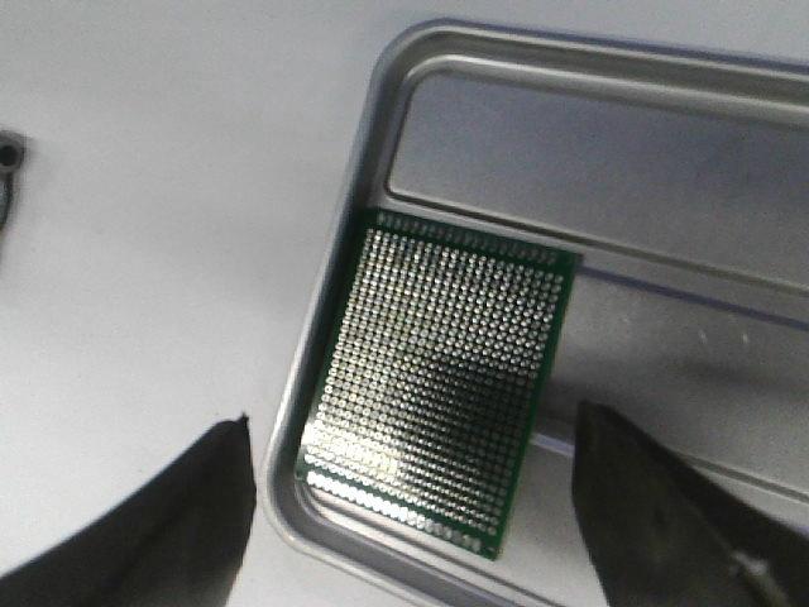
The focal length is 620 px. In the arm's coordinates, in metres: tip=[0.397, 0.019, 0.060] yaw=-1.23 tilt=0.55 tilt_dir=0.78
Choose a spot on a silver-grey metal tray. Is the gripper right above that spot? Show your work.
Silver-grey metal tray: pixel (652, 163)
Where the gripper would land: (462, 433)
Offset right in the image ~ 0.050 m
Offset up in the image ~ 0.067 m
Image right, in the arm's axes = (cos(yaw), sin(yaw)) = (cos(-1.23), sin(-1.23)) = (0.334, -0.942)
Image up, in the arm's axes = (-sin(yaw), cos(yaw)) = (0.942, 0.334)
Move = offset right * image right + offset up * image up = 0.050 * (0.334, -0.942) + 0.067 * (0.942, 0.334) = (0.080, -0.025) m
Target = tip + move = (0.397, 0.019) + (0.080, -0.025) = (0.477, -0.006) m
Distance to move = sqrt(0.080**2 + (-0.025)**2) = 0.084 m
Lined up (within 0.02 m)? 0.084 >= 0.02, so no
